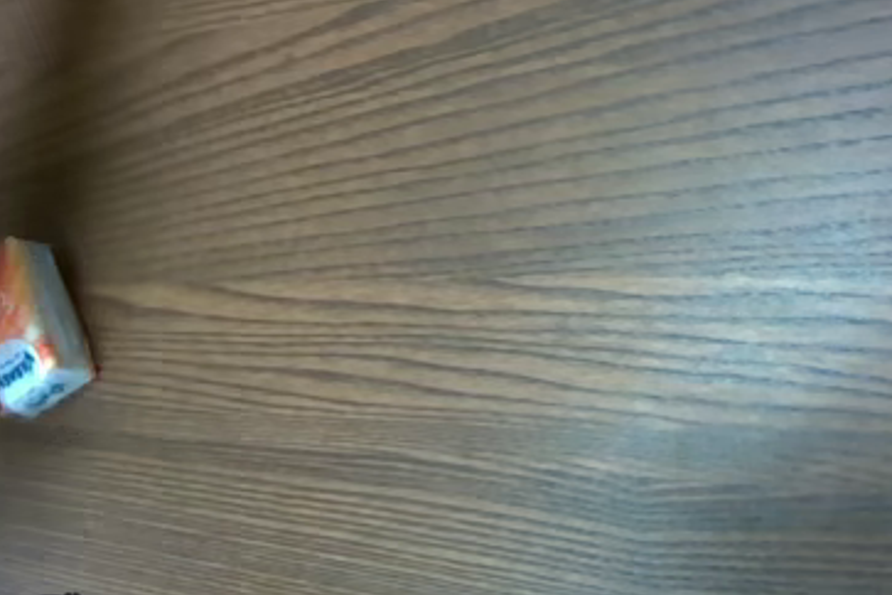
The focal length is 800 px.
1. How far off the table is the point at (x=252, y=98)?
0.0 cm
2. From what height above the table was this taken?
29.2 cm
